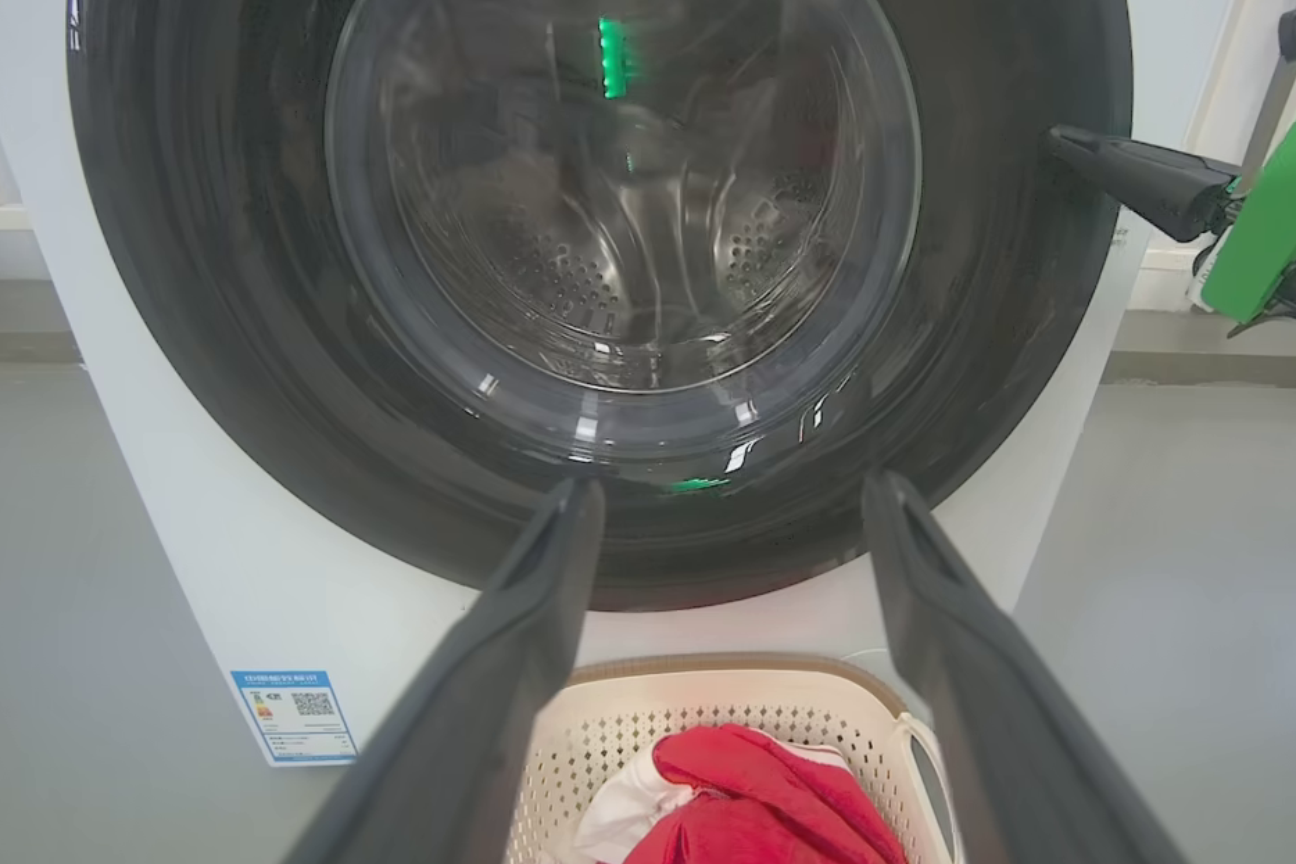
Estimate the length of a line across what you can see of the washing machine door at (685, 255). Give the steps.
Physical size ≈ 48.7 cm
Edges: (113, 255), (1106, 255)
Size in the image = 1106 - 113 = 993 px
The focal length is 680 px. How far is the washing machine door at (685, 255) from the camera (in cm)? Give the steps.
Depth = focal length * physical size / size in the image = 680 * 48.7 / 993 = 33.3 cm
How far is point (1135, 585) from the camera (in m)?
0.847
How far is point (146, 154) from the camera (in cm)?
28.5
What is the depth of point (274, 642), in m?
0.473
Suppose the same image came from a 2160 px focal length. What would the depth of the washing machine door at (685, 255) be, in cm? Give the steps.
Depth = focal length * physical size / size in the image = 2160 * 48.7 / 993 = 105.9 cm
